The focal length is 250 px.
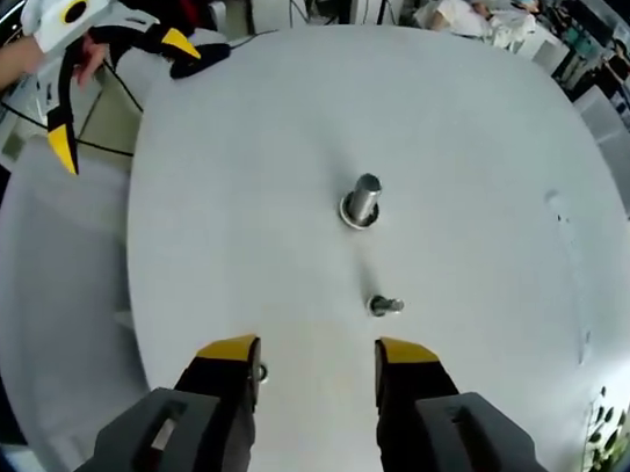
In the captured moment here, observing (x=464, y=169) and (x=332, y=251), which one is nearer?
(x=332, y=251)

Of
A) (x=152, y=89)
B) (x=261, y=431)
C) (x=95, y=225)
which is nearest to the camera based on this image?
(x=261, y=431)

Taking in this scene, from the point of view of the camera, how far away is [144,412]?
4.5 cm

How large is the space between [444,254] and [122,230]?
14.41 inches

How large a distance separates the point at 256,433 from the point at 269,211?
21.7cm

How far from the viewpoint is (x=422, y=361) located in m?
0.078

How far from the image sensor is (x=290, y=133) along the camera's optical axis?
0.866 ft

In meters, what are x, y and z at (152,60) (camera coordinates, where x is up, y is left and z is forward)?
(0.543, 0.495, 0.490)

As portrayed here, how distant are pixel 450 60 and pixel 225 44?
1.380 feet

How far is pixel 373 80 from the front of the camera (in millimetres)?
299

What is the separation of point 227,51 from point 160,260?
1.131 feet

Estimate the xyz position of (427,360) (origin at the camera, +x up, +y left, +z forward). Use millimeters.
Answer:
(-47, -43, 78)

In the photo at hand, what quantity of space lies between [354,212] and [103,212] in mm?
292

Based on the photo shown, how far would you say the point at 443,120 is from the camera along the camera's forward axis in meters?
0.281

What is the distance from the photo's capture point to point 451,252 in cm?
22.6

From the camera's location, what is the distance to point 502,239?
0.759 ft

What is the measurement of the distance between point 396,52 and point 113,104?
2.216 feet

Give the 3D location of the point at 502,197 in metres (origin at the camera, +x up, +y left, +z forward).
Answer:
(0.048, -0.243, 0.248)

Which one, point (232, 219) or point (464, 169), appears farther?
point (464, 169)

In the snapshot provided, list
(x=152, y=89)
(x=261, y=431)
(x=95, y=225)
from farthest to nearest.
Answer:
(x=152, y=89)
(x=95, y=225)
(x=261, y=431)

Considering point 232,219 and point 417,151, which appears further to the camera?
point 417,151

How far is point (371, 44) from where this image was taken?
0.335 meters

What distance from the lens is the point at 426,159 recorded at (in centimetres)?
25.8
